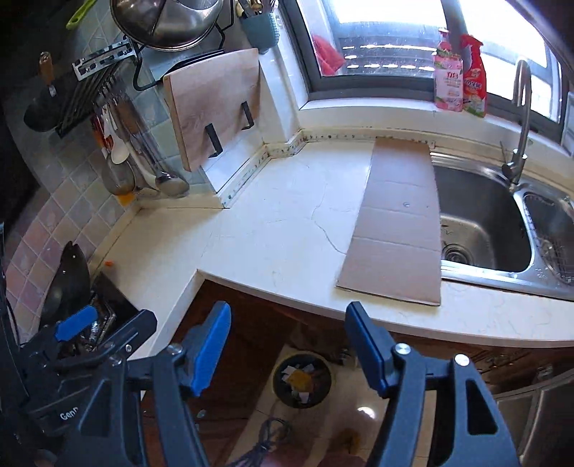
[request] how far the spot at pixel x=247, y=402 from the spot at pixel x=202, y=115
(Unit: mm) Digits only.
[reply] 1026
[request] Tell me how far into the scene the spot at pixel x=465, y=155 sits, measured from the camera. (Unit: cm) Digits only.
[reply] 45.3
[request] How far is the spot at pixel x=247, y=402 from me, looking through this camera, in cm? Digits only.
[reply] 77.1
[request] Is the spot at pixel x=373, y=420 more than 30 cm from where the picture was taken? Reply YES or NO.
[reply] YES
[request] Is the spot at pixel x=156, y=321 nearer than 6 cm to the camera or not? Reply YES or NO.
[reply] NO
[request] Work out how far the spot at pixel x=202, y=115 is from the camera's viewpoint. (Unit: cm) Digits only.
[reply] 37.1
